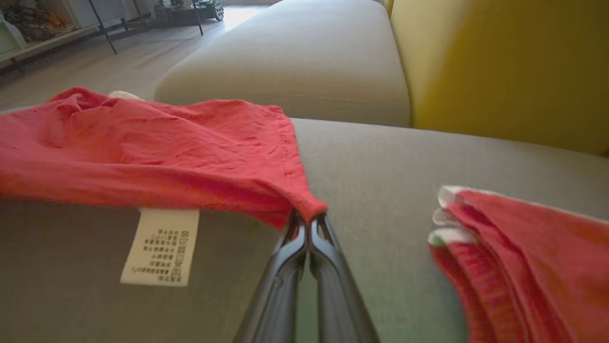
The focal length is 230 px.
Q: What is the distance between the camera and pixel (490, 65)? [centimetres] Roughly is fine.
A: 33 centimetres
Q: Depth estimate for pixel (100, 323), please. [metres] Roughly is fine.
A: 0.13 metres
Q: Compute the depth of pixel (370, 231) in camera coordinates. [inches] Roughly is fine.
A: 6 inches
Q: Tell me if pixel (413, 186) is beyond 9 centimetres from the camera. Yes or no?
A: Yes
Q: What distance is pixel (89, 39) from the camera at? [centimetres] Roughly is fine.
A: 214 centimetres
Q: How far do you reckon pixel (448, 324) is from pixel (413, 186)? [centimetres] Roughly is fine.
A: 11 centimetres
